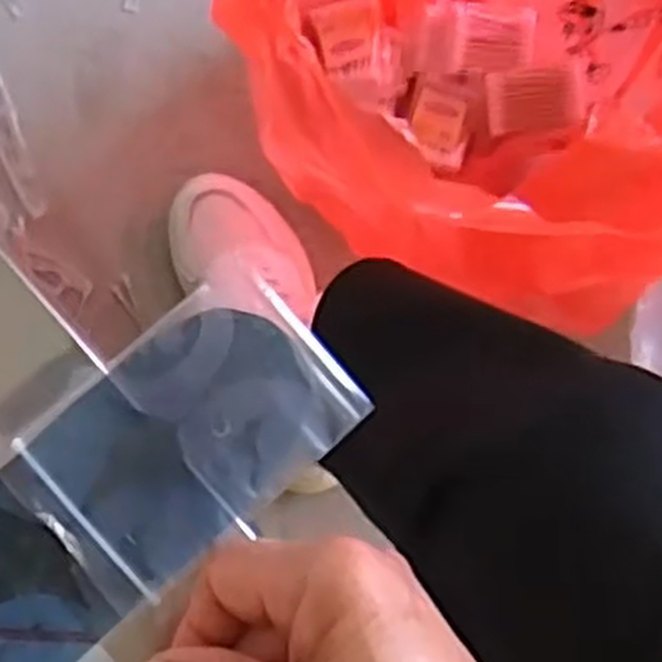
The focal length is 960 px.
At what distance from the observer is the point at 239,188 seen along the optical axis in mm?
740

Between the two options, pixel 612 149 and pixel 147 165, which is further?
pixel 147 165

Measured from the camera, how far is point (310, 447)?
1.015 feet

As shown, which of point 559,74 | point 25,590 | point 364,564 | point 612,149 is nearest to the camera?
point 364,564

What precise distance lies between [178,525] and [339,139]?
270mm

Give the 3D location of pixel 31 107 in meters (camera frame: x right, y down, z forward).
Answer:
(-0.238, -0.177, 0.757)

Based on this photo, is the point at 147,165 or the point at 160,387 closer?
the point at 160,387

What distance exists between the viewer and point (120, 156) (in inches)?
30.06

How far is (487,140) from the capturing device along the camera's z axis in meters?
0.782

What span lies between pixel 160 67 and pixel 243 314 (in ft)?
1.690

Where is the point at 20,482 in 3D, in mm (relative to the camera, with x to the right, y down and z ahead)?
(-96, 47, 294)

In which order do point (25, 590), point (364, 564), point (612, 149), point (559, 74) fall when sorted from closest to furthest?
point (364, 564)
point (25, 590)
point (612, 149)
point (559, 74)

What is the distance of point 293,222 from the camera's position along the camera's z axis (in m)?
0.768

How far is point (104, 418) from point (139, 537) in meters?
0.039

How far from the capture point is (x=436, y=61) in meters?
0.770

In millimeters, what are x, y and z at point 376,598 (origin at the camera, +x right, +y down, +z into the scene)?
(12, 72, 258)

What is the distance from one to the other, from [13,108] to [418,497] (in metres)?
0.536

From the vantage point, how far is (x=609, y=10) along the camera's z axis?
0.673 meters

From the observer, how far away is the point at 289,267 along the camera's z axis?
2.348 ft

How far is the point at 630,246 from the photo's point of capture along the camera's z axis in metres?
0.537

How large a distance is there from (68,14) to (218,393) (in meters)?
0.563

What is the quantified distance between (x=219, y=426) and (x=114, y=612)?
2.61 inches

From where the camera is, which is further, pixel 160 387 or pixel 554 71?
pixel 554 71
